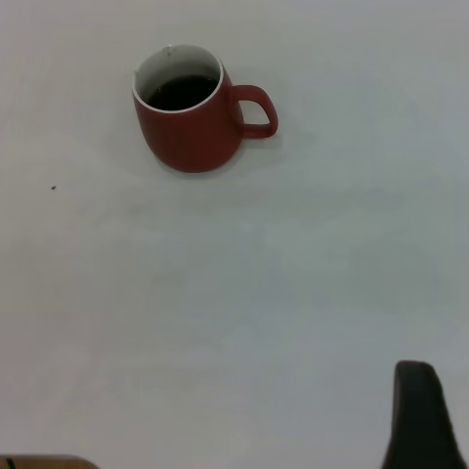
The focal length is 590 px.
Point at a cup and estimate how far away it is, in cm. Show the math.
Location: (191, 122)
Endpoints: (165, 48), (230, 158)
Apparent size = sqrt((230 - 165)^2 + (158 - 48)^2) = 128 px
Actual size: about 11.7 cm
Depth = focal length * actual size / apparent size = 590 * 11.7 / 128 = 53.9 cm
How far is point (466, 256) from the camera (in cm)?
54.3
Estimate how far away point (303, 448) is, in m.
0.464
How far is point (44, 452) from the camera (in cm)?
46.2
